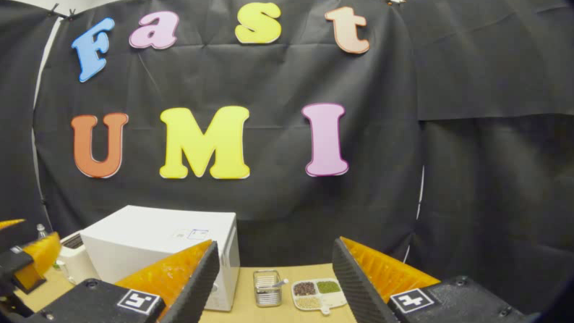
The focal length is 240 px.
[request] The spot at (225, 123) from the microwave at (157, 242), distance? Use millimeters. Digits only.
[reply] 555
[request] The spot at (357, 157) from the spot at (140, 235), distance? Use millimeters. Digits only.
[reply] 832
[request] The spot at (265, 322) from the spot at (266, 129), distance? Use millimeters. Digits only.
[reply] 744
[request] The spot at (193, 149) from the spot at (254, 162), distance? Use millimeters. Digits only.
[reply] 246
[request] Distance of the microwave at (157, 242) from the lens? Use millimeters. Digits only.
[reply] 484
[request] From where the camera sits, does the spot at (140, 235) lie nearer than the spot at (266, 129)? Reply YES or NO.
[reply] YES
[request] I wonder if the spot at (254, 162) is further away from the camera than the spot at (265, 322). Reply YES or NO.
[reply] YES
[request] Find the distance between the spot at (225, 123) and the camera. Use millimeters. Digits only.
[reply] 861
